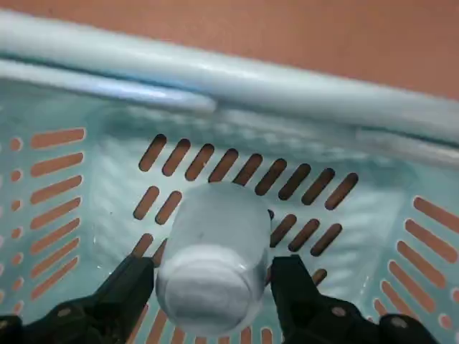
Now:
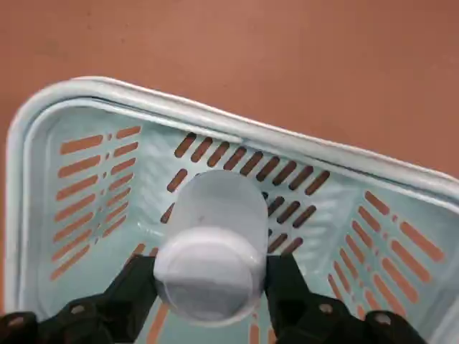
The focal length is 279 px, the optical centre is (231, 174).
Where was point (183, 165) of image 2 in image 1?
[153, 182]
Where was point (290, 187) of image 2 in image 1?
[303, 200]
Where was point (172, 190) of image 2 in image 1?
[141, 217]
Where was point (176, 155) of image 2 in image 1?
[141, 167]
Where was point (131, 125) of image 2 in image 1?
[63, 127]
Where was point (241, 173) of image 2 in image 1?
[235, 182]
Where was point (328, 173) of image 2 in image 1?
[355, 176]
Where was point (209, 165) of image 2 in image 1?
[188, 178]
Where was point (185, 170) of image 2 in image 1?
[156, 188]
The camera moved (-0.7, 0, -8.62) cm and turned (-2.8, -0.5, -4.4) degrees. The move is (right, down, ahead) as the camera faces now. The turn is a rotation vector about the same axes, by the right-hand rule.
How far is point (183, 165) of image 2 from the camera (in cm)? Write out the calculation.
In image 1: (153, 182)
Lens distortion: small
Corrected for the turn = (153, 182) rotated by (2.8, 0.5, 4.4) degrees = (156, 162)
Shift in x = 156 - 183 = -27 px
Pixels from centre = 156 - 231 = -75 px
Depth = (focal length · move right - pixels from centre · move ahead) / shift = (279 · (-0.7) - (-75) · (-8.62)) / (-27) = (-195.3 - 646.5) / (-27) = -841.8 / (-27) = 31.2 cm
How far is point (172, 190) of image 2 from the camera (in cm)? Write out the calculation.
In image 1: (141, 217)
Lens distortion: small
Corrected for the turn = (141, 217) rotated by (2.8, 0.5, 4.4) degrees = (142, 196)
Shift in x = 142 - 172 = -30 px
Pixels from centre = 142 - 231 = -89 px
Depth = (focal length · move right - pixels from centre · move ahead) / shift = (279 · (-0.7) - (-89) · (-8.62)) / (-30) = (-195.3 - 767.18) / (-30) = -962.48 / (-30) = 32.1 cm
